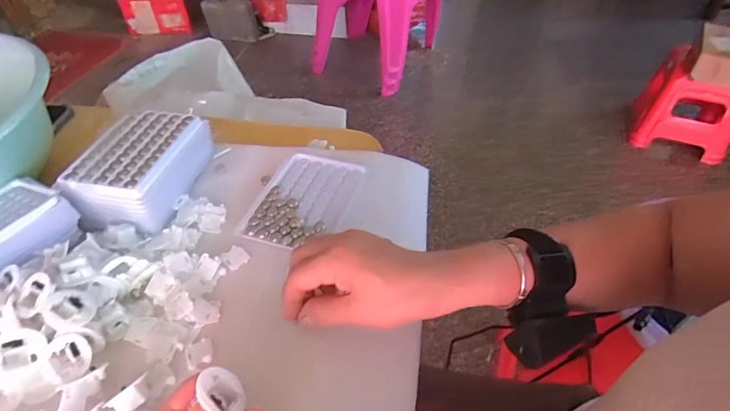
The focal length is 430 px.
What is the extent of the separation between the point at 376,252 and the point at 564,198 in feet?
4.427

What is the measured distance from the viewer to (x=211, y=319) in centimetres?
34.6

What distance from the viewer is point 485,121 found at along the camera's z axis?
1.837 metres

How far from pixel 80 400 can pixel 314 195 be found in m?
0.251

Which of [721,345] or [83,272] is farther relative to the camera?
[83,272]

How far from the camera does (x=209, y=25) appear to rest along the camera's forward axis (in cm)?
248.4

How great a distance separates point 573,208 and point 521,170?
0.743 ft

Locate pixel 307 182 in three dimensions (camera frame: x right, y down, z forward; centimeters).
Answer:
(-6.1, -2.5, 45.7)

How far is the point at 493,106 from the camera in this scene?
1913 millimetres

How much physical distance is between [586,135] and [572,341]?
1.566 m

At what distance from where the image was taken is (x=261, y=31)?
2481 millimetres

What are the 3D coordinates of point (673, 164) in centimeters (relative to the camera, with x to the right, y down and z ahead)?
(116.2, -15.6, 162.6)

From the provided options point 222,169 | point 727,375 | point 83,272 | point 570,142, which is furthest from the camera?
point 570,142

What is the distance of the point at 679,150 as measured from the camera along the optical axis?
64.59 inches

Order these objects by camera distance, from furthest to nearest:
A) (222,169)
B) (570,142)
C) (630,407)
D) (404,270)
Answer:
(570,142), (222,169), (404,270), (630,407)

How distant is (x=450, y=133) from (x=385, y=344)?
1523 mm

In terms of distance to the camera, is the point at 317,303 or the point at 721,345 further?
the point at 317,303

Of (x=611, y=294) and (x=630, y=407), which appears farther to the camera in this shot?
(x=611, y=294)

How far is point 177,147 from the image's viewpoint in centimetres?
42.8

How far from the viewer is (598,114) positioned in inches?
68.71

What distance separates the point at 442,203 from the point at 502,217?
199 millimetres

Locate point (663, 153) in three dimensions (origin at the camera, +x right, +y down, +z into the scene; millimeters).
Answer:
(1132, -196, 1635)

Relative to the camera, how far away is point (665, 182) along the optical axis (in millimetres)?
1540
